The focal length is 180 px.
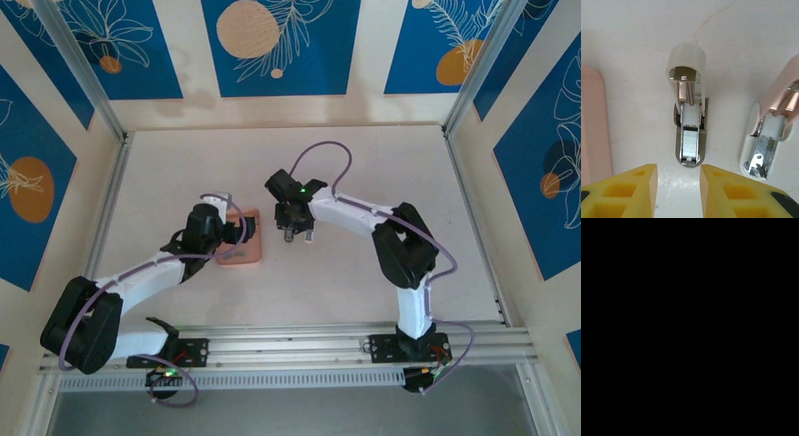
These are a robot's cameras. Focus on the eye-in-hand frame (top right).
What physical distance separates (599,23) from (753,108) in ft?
0.545

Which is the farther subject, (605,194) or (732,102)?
(732,102)

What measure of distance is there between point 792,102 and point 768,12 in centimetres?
8.2

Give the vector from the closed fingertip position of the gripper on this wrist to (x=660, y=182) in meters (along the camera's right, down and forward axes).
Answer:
(-0.024, 0.041, 0.086)

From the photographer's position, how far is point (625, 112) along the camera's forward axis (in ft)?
0.578

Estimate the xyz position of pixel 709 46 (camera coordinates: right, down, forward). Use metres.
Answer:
(0.017, -0.055, 0.159)

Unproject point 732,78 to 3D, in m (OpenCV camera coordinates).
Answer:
(0.037, -0.026, 0.159)

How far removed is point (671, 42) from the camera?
0.533ft

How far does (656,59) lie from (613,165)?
4.71 inches

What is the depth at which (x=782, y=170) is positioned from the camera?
162mm

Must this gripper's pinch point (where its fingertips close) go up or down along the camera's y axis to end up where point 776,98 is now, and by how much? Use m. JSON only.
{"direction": "up", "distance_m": 0.040}

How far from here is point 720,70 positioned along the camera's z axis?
16.0cm

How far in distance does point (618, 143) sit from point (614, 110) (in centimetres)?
3.5

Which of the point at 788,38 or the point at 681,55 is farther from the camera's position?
the point at 788,38

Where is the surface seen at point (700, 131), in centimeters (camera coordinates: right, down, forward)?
(0.9, 1.9, 15.7)

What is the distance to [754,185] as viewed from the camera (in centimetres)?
7.0

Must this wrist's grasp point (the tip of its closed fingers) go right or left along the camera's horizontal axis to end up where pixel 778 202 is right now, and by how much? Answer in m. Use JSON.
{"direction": "right", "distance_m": 0.035}

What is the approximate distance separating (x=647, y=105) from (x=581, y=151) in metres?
0.095

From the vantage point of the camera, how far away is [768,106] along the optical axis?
0.124 m

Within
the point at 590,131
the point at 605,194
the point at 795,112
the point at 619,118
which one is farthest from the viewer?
the point at 619,118

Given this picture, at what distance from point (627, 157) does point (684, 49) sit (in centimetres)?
13.3

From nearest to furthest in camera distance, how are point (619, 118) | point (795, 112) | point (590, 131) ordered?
point (795, 112) → point (590, 131) → point (619, 118)

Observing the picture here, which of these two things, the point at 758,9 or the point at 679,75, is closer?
the point at 679,75

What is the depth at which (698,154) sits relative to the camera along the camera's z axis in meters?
0.160

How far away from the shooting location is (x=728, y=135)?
16.5cm

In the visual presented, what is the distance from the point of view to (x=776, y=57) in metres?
0.153

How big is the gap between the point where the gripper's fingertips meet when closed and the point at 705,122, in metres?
0.057
